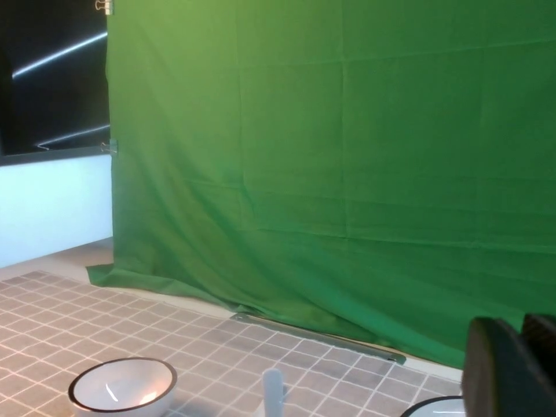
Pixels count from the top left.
Depth comparison between pixel (302,378) and pixel (182,113): which is farther?
Pixel (182,113).
Checking: how far is pixel (161,337) from my camera right now (millimeters)?
810 mm.
I need to know if pixel (73,106) is closer than 3000 mm to the camera.
Yes.
